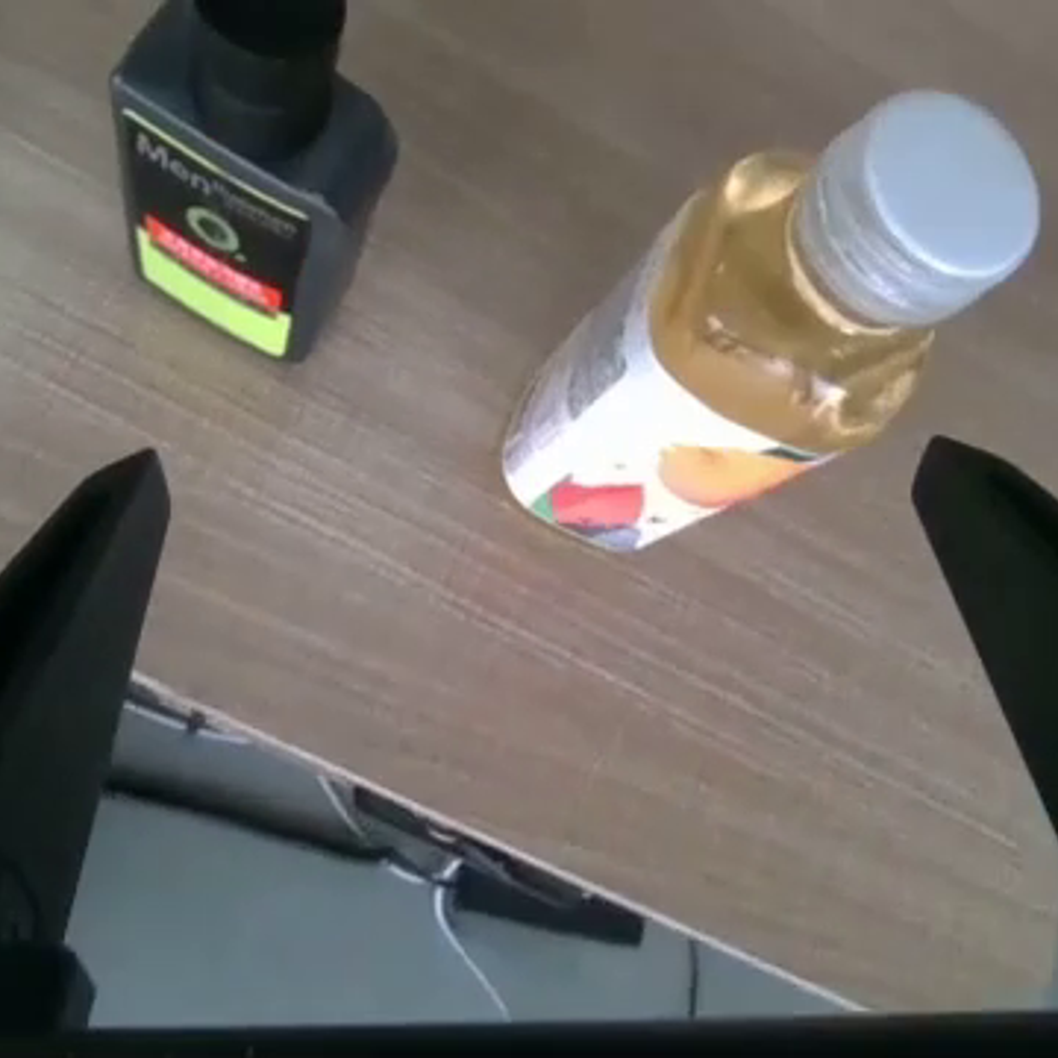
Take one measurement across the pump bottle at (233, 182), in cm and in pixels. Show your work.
Real span ≈ 7.0 cm
Edge pixels: (121, 182), (386, 182)
Span in the image = 386 − 121 = 265 px
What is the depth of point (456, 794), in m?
0.302
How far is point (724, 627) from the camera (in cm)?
33.8
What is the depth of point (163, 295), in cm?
31.0
